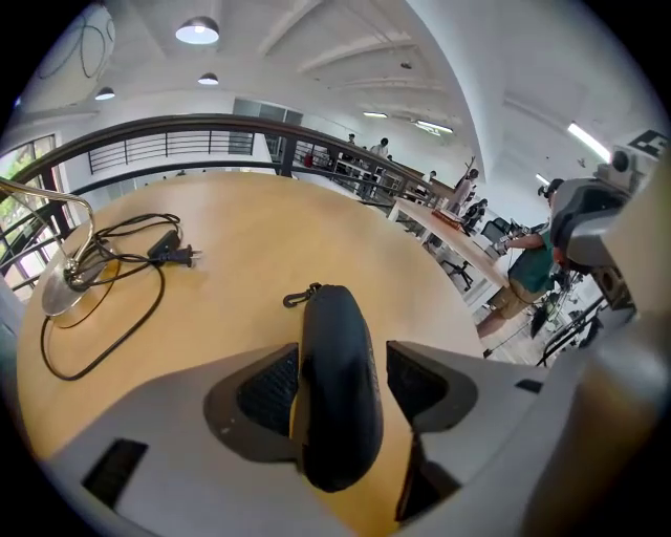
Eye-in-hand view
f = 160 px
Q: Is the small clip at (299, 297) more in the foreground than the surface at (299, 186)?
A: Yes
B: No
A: A
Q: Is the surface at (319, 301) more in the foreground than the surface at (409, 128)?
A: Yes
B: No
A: A
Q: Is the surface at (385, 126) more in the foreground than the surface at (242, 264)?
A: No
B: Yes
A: A
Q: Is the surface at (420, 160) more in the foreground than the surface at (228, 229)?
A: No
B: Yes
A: A
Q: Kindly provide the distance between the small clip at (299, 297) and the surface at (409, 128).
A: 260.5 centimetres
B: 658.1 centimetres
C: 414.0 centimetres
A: B
